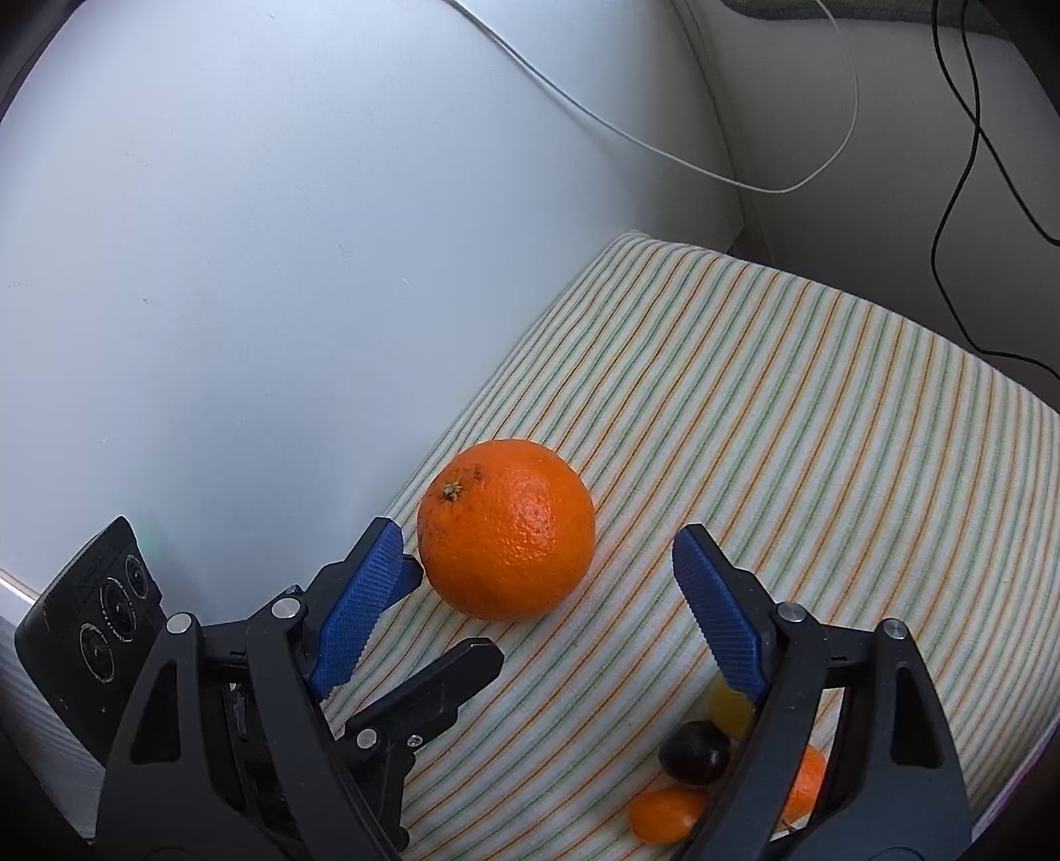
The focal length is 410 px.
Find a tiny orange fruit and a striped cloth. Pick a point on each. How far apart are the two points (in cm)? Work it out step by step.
Tiny orange fruit: at (505, 521), depth ~ 13.2 cm
Striped cloth: at (855, 461), depth ~ 12.1 cm
Difference across the image ~ 13.5 cm
Depth difference = 13.2 - 12.1 = 1.1 cm
Distance = sqrt(difference across the image**2 + depth difference**2) = sqrt(13.5**2 + 1.1**2) = 13.5 cm
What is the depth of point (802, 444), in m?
0.137
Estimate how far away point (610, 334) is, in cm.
21.4
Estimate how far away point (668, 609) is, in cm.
13.4
